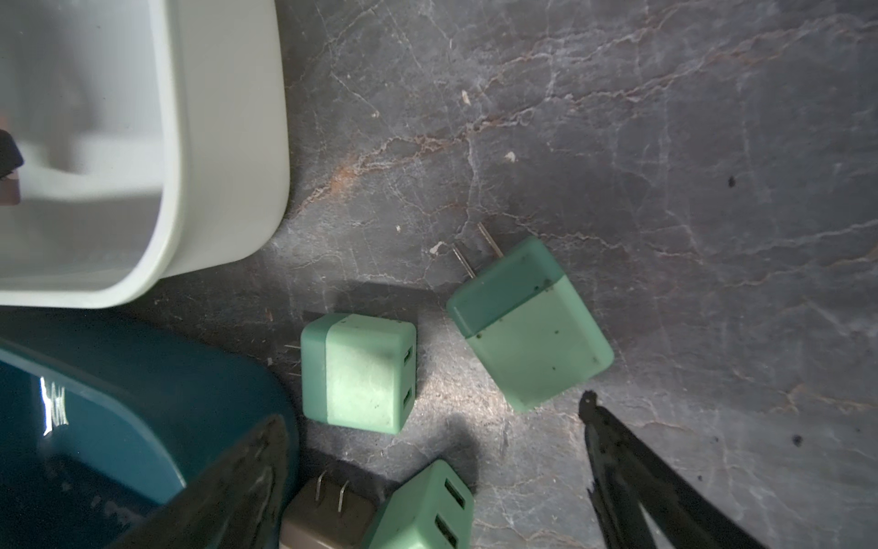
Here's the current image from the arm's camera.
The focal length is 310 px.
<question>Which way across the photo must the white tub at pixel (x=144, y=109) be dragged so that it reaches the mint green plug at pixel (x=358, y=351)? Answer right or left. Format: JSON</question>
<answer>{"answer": "right"}</answer>
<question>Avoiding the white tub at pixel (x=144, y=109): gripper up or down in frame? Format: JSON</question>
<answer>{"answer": "down"}</answer>
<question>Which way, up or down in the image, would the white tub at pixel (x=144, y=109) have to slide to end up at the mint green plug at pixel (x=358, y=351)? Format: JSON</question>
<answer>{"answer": "down"}</answer>
